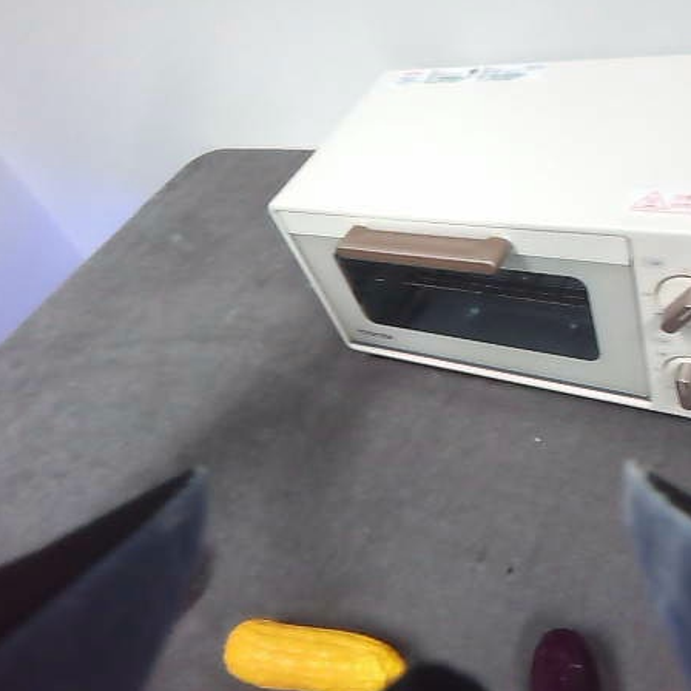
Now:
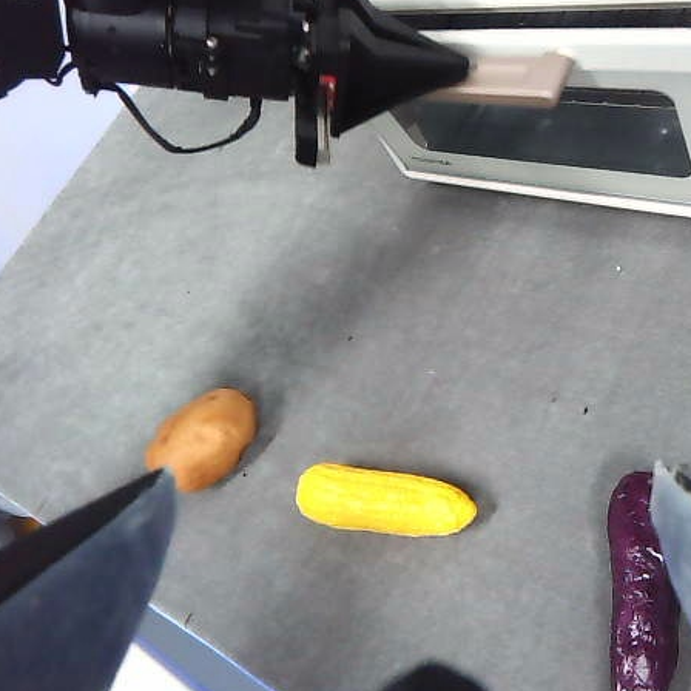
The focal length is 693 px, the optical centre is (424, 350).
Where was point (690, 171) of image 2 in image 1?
[597, 356]
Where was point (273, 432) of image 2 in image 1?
[203, 588]
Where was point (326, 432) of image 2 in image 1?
[257, 589]
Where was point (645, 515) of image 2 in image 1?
[564, 671]
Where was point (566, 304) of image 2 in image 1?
[492, 470]
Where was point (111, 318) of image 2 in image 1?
[42, 468]
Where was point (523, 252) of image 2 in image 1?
[454, 421]
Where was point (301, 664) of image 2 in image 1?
out of view
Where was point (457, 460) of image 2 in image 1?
[387, 618]
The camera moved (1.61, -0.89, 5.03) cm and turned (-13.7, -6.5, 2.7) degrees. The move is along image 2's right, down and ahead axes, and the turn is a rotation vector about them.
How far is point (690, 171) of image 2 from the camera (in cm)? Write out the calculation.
Same point in image 1: (597, 356)
Lens distortion: small
Corrected for the turn = (597, 356) rotated by (13.7, 6.5, -2.7) degrees = (686, 174)
Parallax in x = 686 − 690 = -4 px, too small to triangulate
Depth by eye ≈ 44.3 cm
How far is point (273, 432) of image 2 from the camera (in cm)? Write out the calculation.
Same point in image 1: (203, 588)
Lens distortion: small
Corrected for the turn = (203, 588) rotated by (13.7, 6.5, -2.7) degrees = (303, 417)
Parallax in x = 303 − 273 = 30 px
Pixels from centre = 303 − 424 = -121 px
Depth = (focal length × move right − pixels from centre × move ahead) / parallax = (693 × 1.61 − (-121) × 5.03) / 30 = (1115.73 − (-608.63)) / 30 = 1724.36 / 30 = 57.5 cm
